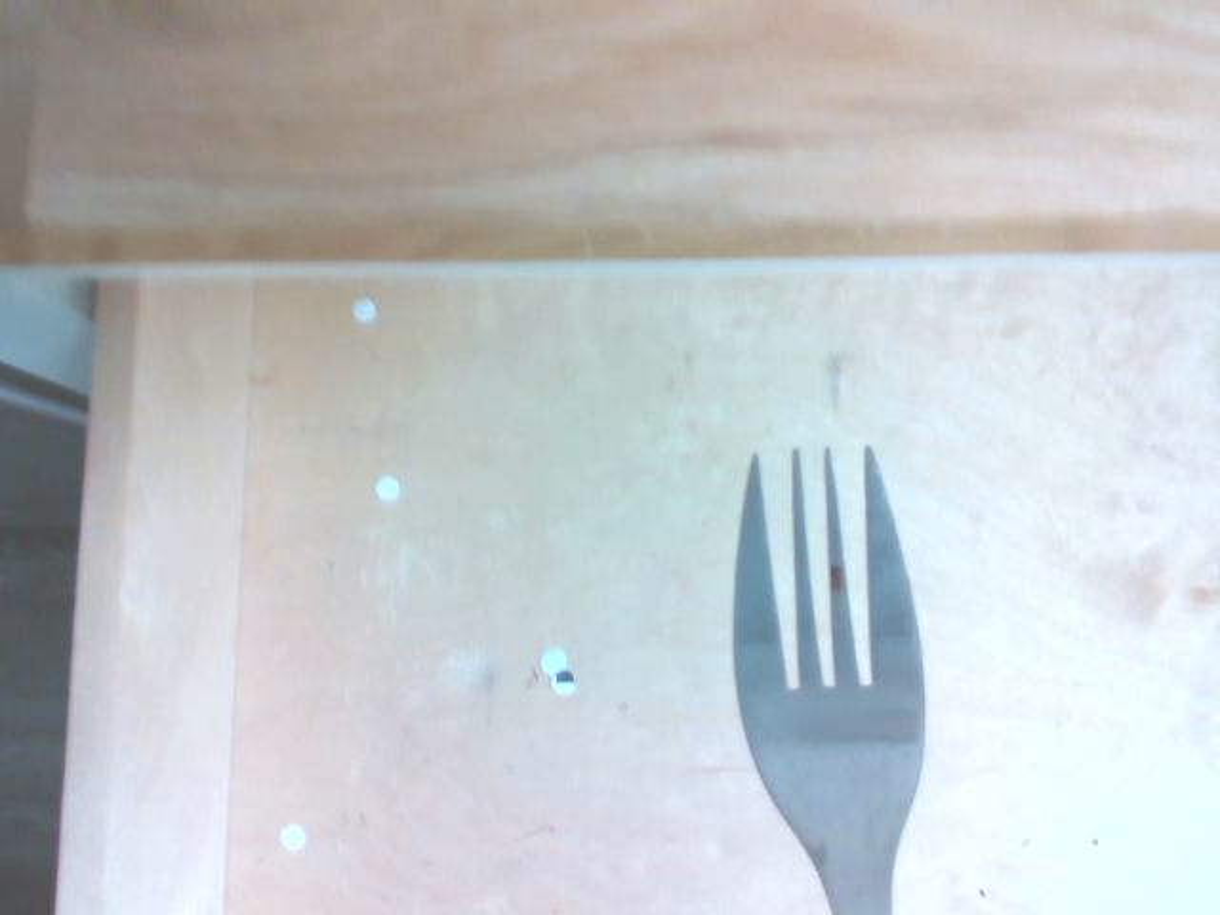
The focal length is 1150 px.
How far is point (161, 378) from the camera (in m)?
0.334
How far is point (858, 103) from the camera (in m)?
0.216
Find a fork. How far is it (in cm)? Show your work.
Position in the image: (835, 752)
Endpoints: (738, 690), (920, 677)
Apparent size = sqrt((920 - 738)**2 + (690 - 677)**2) = 182 px
Real size ~ 6.1 cm
Distance = focal length * real size / apparent size = 1150 * 6.1 / 182 = 38.5 cm
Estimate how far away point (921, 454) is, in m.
0.397
